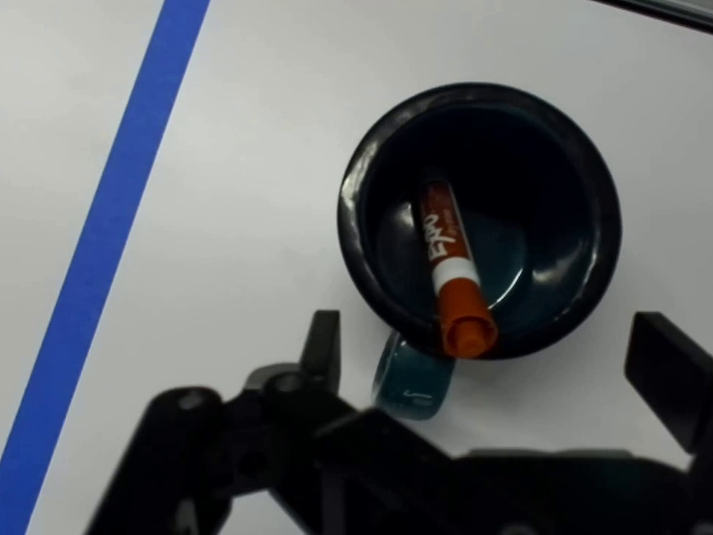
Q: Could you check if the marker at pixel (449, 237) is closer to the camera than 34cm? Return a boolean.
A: true
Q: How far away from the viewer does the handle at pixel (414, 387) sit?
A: about 20.4cm
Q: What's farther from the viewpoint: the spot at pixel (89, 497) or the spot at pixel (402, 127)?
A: the spot at pixel (89, 497)
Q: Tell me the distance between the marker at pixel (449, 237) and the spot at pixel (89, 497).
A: about 21.9cm
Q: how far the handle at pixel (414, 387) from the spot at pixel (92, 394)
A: about 17.3cm
